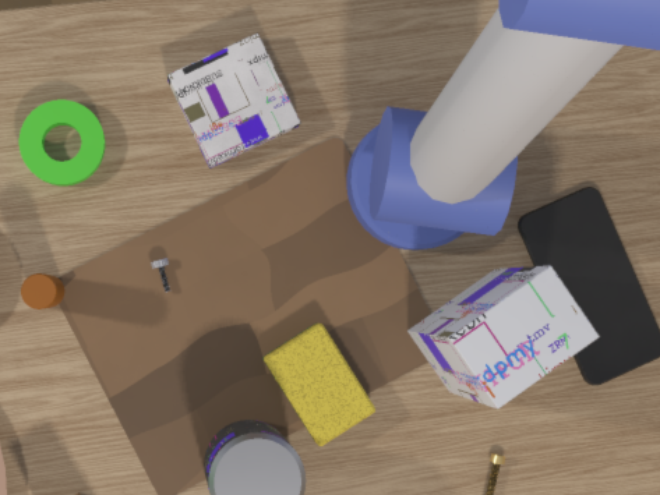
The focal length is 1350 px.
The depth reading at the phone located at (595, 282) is 115.6 centimeters.
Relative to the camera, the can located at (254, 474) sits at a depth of 101.0 centimeters.
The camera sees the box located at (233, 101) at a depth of 110.1 centimeters.
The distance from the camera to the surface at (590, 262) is 115.6 centimeters.
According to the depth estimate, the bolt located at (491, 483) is 113.9 centimeters from the camera.
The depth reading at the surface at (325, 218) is 113.4 centimeters.
